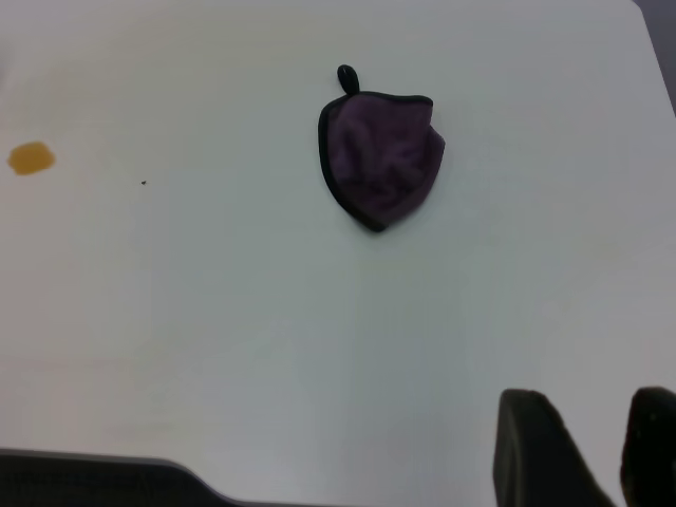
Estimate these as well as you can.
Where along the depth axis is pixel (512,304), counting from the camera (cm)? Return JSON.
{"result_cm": 54}

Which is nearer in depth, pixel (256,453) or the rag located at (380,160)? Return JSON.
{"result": "pixel (256,453)"}

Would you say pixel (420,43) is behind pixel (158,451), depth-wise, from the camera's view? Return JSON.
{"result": true}

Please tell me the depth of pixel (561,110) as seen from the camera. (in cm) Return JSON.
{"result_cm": 65}

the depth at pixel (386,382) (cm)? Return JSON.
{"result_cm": 49}

